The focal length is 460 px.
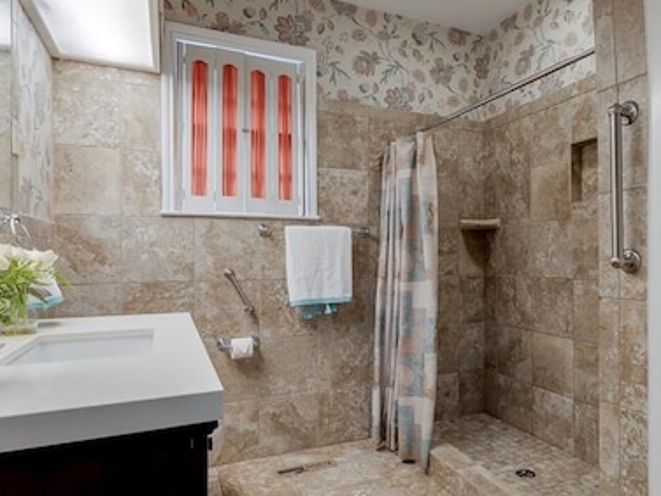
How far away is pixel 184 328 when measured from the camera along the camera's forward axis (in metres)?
1.57

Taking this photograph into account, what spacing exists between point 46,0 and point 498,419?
3084mm

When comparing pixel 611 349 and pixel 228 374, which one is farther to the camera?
pixel 228 374

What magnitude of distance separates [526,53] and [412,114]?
0.80m

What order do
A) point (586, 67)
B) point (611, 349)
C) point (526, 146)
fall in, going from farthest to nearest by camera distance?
point (526, 146)
point (586, 67)
point (611, 349)

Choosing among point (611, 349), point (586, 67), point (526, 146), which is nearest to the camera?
point (611, 349)

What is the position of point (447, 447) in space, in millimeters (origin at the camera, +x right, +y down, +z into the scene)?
(628, 1051, 2303)

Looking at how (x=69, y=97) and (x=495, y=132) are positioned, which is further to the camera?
(x=495, y=132)

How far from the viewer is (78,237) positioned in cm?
238

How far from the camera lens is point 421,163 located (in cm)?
240

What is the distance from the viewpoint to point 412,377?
2.38 m

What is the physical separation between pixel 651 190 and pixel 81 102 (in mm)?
2447

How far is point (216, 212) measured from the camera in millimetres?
2556

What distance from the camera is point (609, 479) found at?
1.21m

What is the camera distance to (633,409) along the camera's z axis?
114 centimetres

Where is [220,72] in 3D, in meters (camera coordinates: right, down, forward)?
(-0.57, -0.95, 2.63)

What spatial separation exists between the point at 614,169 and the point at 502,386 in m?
2.04

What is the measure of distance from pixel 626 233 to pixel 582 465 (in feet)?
5.08

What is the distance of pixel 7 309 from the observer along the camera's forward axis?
0.99 meters

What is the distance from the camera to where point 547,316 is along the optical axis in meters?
2.45

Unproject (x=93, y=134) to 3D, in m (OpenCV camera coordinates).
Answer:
(-1.11, -0.54, 2.41)

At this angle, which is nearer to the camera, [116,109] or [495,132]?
[116,109]

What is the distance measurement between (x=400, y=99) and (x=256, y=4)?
973 mm
